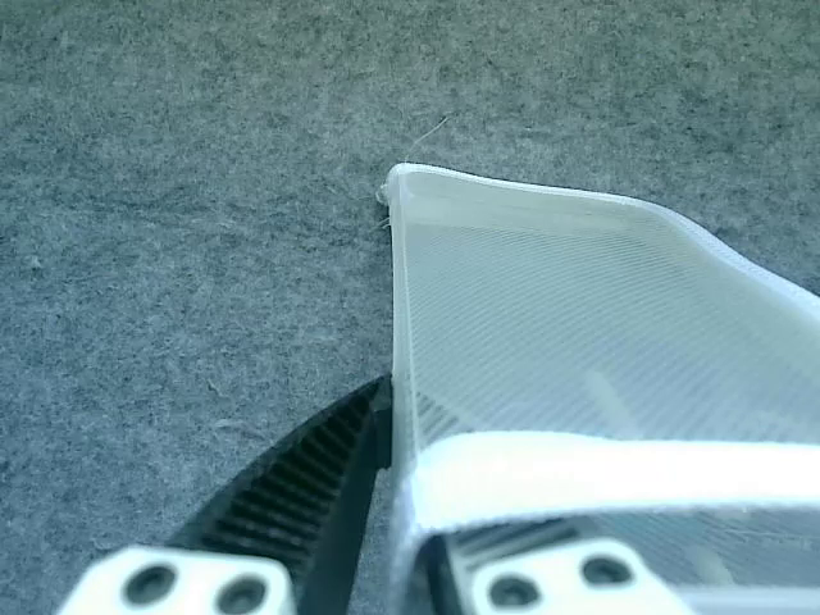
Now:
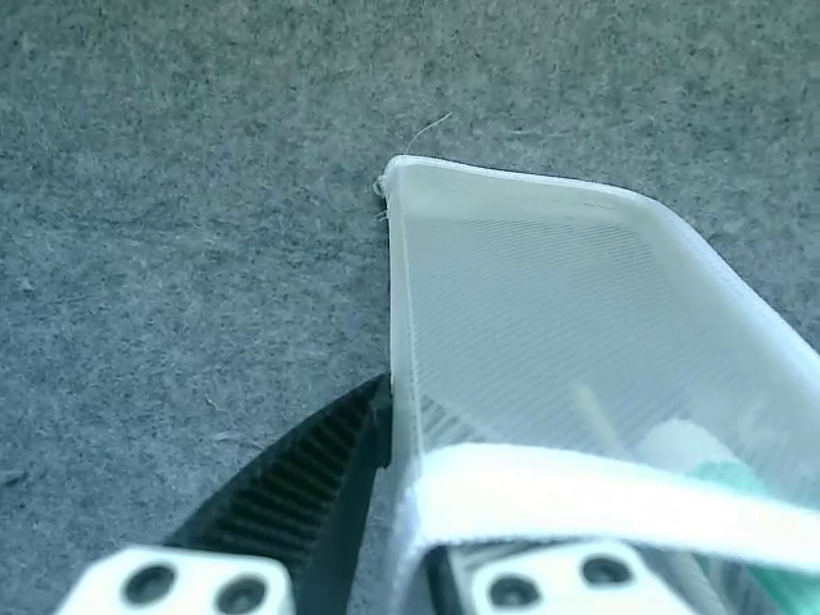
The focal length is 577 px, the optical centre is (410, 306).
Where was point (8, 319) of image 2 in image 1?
[11, 298]
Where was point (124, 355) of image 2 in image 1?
[128, 337]
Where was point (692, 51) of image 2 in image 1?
[687, 65]
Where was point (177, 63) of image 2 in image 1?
[207, 61]
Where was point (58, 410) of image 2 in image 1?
[51, 394]
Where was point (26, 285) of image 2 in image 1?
[35, 263]
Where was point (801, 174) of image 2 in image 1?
[798, 176]
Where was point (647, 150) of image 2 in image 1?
[651, 150]
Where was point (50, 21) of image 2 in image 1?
[91, 21]
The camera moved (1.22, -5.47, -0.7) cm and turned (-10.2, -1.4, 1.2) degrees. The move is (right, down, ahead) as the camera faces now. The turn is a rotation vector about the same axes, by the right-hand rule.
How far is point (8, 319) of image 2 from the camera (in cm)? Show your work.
Same point in image 1: (11, 298)
Lens distortion: small
Corrected for the turn = (11, 298) rotated by (10.2, 1.4, -1.2) degrees = (24, 203)
Disparity in y = 203 - 319 = -116 px
Pixels from centre = 203 - 306 = -103 px
Depth = (focal length · move down - pixels from centre · move ahead) / disparity = (577 · (-5.47) - (-103) · (-0.7)) / (-116) = (-3156.19 - 72.1) / (-116) = -3228.29 / (-116) = 27.8 cm
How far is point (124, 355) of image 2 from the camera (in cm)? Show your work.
Same point in image 1: (128, 337)
Lens distortion: small
Corrected for the turn = (128, 337) rotated by (10.2, 1.4, -1.2) degrees = (143, 240)
Disparity in y = 240 - 355 = -115 px
Pixels from centre = 240 - 306 = -66 px
Depth = (focal length · move down - pixels from centre · move ahead) / disparity = (577 · (-5.47) - (-66) · (-0.7)) / (-115) = (-3156.19 - 46.2) / (-115) = -3202.39 / (-115) = 27.8 cm
